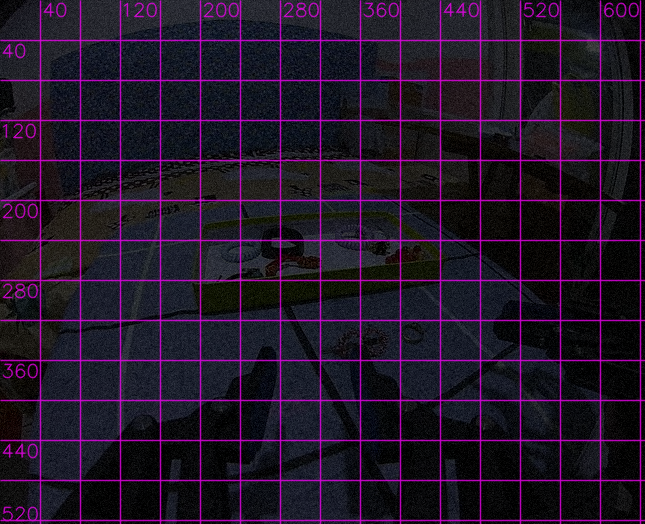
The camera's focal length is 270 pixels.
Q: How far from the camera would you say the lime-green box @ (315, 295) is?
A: 26.1 centimetres
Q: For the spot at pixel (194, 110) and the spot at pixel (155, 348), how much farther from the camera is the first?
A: 93.0 centimetres
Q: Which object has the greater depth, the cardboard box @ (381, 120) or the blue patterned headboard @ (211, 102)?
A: The blue patterned headboard
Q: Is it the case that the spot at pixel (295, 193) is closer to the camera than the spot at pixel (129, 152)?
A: Yes
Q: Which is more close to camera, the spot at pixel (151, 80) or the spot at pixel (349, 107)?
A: The spot at pixel (151, 80)
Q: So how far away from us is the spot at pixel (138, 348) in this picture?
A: 18.4 centimetres
